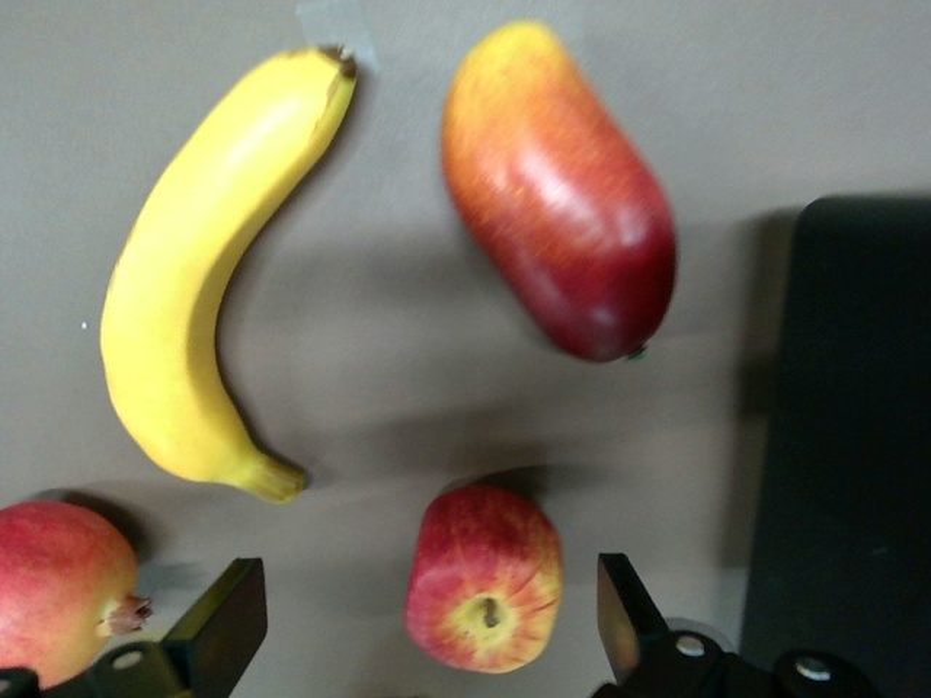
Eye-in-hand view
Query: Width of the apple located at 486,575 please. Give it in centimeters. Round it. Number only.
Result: 6
